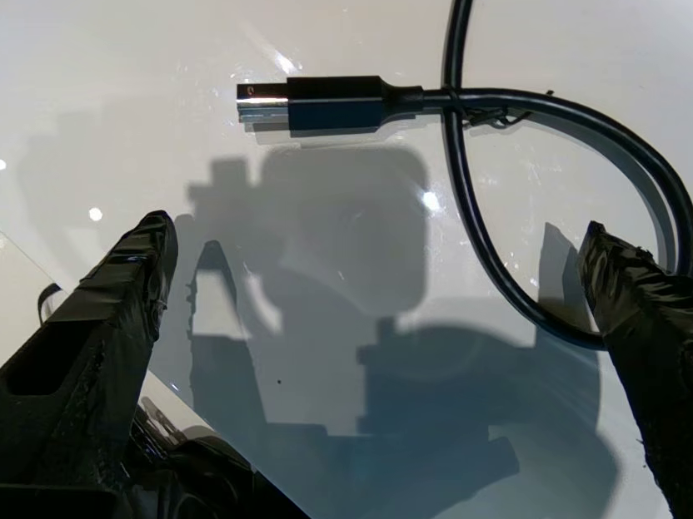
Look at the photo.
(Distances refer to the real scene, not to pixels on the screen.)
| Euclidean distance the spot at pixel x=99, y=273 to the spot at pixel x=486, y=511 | 12.2 cm |
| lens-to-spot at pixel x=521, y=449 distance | 15.1 cm |
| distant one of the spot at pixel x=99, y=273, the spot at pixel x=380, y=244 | The spot at pixel x=380, y=244 |
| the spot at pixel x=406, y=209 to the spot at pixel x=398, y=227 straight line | 0.5 cm |
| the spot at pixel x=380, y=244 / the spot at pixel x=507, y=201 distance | 3.6 cm |
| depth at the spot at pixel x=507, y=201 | 14.7 cm |
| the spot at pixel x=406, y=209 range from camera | 14.8 cm |
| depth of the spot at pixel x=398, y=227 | 14.8 cm |
